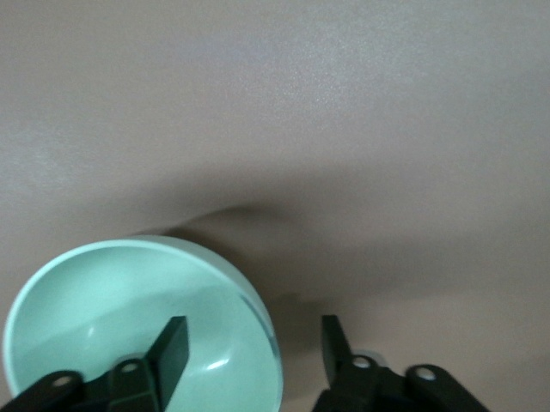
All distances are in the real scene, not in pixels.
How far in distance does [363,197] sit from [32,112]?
0.193m

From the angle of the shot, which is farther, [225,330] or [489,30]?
[225,330]

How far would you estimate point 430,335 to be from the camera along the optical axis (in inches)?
7.97

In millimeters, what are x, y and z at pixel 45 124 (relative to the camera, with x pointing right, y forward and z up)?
(-132, 187, 47)

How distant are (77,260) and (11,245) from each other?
73 mm

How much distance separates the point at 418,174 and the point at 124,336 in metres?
0.201

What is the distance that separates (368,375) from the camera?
10.6 cm

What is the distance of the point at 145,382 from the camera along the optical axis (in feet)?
0.337

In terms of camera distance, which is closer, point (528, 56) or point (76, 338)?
point (528, 56)

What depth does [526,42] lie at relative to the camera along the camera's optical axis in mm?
164

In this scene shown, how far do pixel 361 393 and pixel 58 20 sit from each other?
0.221 m

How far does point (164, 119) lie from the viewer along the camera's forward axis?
0.600ft

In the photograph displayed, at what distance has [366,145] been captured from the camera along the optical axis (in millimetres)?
180

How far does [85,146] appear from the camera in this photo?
18.9cm

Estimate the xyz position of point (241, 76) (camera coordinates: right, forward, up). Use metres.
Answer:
(-0.019, 0.176, 0.069)

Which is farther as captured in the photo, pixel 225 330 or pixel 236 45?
pixel 225 330

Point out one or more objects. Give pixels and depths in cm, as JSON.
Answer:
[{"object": "bowl", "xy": [112, 326], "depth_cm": 20.4}]

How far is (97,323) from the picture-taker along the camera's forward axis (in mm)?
200
